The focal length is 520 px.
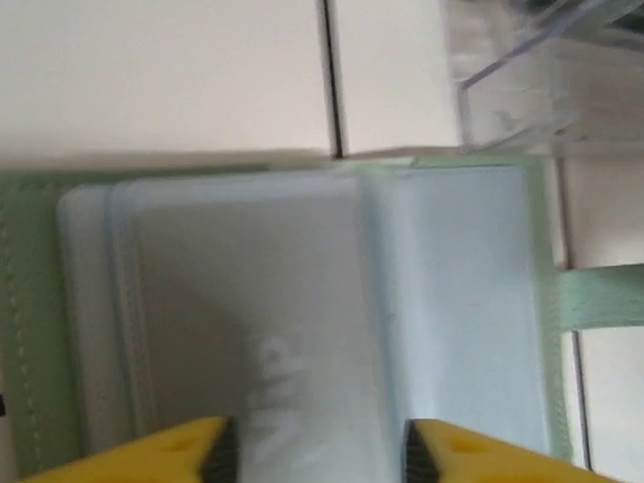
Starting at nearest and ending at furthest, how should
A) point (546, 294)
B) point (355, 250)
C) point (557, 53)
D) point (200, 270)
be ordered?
1. point (200, 270)
2. point (355, 250)
3. point (546, 294)
4. point (557, 53)

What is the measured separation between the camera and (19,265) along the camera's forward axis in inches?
3.57

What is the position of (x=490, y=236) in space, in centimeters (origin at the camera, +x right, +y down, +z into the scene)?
(5.0, -0.1, 15.5)

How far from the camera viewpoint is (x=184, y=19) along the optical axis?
0.115 m

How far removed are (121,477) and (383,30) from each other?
128 millimetres

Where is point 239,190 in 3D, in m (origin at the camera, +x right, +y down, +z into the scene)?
(-0.017, -0.011, 0.111)

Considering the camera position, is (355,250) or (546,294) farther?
(546,294)

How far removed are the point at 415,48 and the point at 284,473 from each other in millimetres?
120

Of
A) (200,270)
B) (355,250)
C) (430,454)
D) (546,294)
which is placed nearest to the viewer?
(430,454)

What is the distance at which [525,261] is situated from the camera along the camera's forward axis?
0.164 metres

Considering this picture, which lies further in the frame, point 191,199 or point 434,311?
point 434,311

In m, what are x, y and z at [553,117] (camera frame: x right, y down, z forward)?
(0.084, -0.045, 0.189)

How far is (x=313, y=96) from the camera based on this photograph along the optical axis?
0.132 m

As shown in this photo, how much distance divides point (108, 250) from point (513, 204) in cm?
12.1

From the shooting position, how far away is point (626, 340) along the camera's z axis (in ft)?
0.683

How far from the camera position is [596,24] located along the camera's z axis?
140 mm

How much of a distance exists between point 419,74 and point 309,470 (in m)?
0.112

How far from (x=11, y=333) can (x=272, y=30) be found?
88 mm

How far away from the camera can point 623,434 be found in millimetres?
202

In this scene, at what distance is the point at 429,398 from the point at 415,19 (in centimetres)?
10.8

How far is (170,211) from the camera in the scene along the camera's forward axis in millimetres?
101

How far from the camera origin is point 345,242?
124 millimetres
